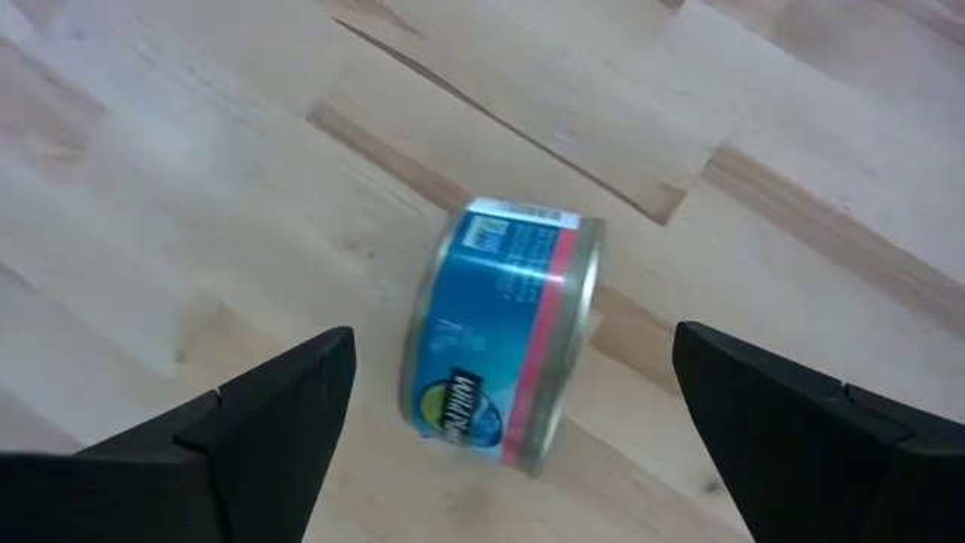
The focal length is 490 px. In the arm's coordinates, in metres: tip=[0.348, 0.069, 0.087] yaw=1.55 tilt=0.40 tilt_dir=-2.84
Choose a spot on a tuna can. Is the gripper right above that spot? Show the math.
Tuna can: pixel (501, 314)
Going straight down, the gripper lands at: (530, 343)
Offset right in the picture ≈ -0.007 m
Offset up in the picture ≈ 0.007 m
Picture right, in the arm's axes = (cos(yaw), sin(yaw)) = (cos(1.55), sin(1.55)) = (0.021, 1.000)
Picture up, in the arm's axes = (-sin(yaw), cos(yaw)) = (-1.000, 0.021)
Move = offset right · picture right + offset up · picture up = -0.007 · (0.021, 1.000) + 0.007 · (-1.000, 0.021) = (-0.007, -0.007) m
New position = tip + move = (0.348, 0.069) + (-0.007, -0.007) = (0.341, 0.062) m
Length of the move = √((-0.007)² + (-0.007)²) = 0.010 m
Lined up (within 0.02 m)? 0.010 < 0.02, so yes
